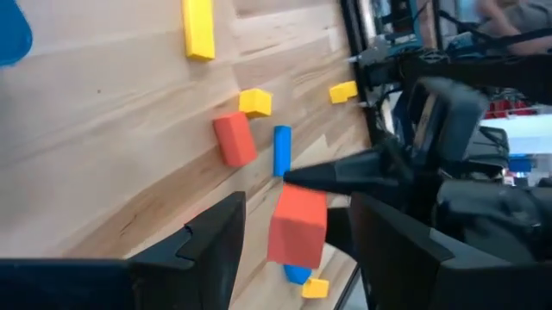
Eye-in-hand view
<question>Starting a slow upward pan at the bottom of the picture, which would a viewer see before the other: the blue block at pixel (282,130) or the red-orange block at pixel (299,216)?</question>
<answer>the red-orange block</answer>
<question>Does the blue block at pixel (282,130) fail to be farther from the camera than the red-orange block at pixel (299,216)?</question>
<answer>no</answer>
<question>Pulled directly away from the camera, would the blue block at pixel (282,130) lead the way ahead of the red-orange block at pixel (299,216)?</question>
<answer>yes</answer>
